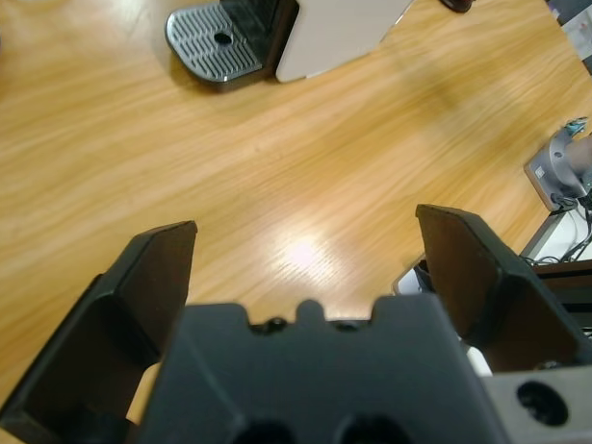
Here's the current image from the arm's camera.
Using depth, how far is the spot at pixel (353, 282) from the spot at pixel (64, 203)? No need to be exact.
0.28 metres

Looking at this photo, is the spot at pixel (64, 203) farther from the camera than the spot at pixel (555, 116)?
No

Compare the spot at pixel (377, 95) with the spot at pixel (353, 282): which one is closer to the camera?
The spot at pixel (353, 282)

